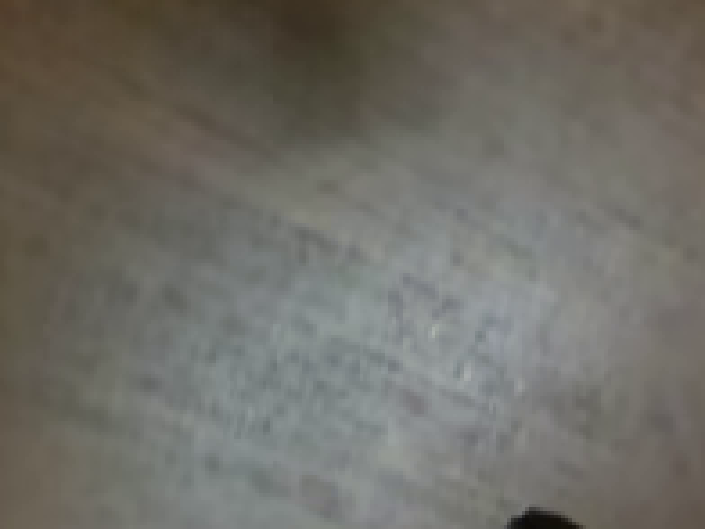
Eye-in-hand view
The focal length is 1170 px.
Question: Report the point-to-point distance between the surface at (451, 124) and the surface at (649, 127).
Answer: 1.9 cm.

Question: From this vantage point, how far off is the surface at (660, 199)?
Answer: 12.4 cm.

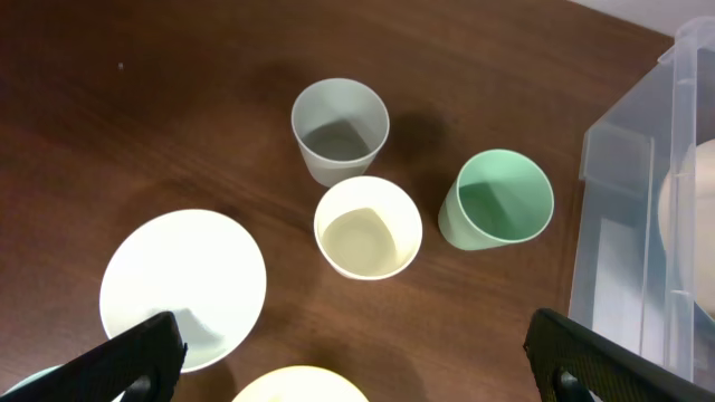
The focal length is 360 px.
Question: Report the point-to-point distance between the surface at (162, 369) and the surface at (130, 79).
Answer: 38.9 cm.

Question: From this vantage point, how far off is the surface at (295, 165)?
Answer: 36.2 cm.

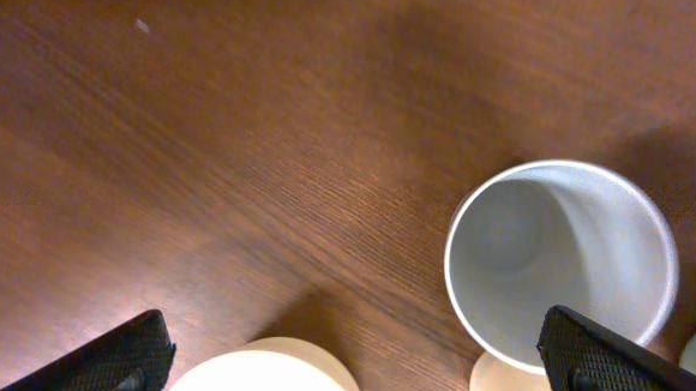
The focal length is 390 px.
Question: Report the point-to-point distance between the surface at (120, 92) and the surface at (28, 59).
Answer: 7.3 cm.

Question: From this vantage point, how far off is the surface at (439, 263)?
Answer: 22.5 cm.

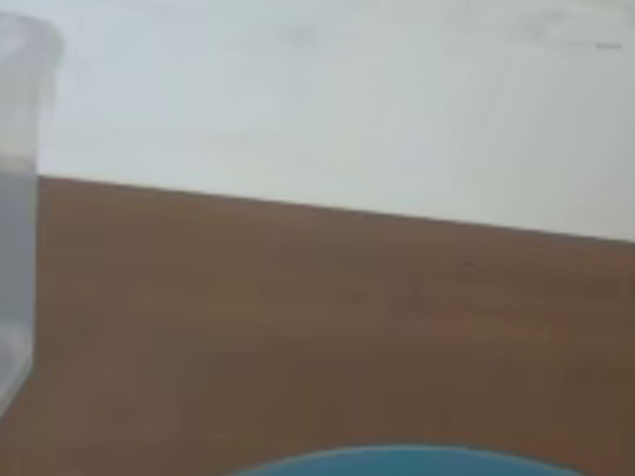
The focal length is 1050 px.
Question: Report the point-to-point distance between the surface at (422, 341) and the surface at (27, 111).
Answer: 20.4 cm.

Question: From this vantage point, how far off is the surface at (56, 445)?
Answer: 40.8 cm.

